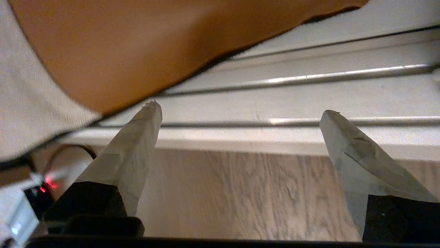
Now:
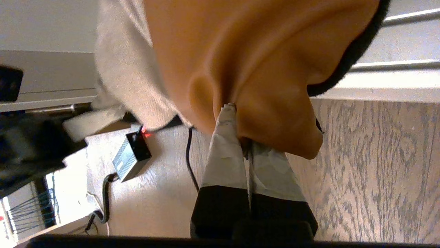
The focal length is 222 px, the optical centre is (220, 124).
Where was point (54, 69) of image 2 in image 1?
out of view
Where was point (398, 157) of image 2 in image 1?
[287, 196]
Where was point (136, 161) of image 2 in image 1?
[38, 223]
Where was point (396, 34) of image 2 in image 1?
[258, 96]
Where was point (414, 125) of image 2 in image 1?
[293, 167]
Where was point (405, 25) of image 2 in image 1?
[263, 90]
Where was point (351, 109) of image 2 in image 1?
[245, 154]
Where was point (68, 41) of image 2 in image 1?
out of view
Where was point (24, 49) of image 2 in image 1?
out of view
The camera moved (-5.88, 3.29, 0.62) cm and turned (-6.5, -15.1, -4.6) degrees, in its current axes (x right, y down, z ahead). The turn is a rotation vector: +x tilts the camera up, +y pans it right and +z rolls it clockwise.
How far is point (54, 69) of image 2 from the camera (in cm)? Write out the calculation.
Same point in image 1: out of view, so can't triangulate
Depth ~ 48.8 cm
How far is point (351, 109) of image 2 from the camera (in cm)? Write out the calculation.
Same point in image 1: (245, 154)
Lens distortion: small
Corrected for the turn = (245, 154) rotated by (6.5, 15.1, 4.6) degrees = (305, 134)
Disparity in x = 305 - 351 = -46 px
Pixels from centre = 305 - 220 = 85 px
Depth = (focal length * move right - pixels from centre * move ahead) / disparity = (222 * (-5.88) - 85 * 0.62) / (-46) = (-1305.36 - 52.7) / (-46) = -1358.06 / (-46) = 29.5 cm
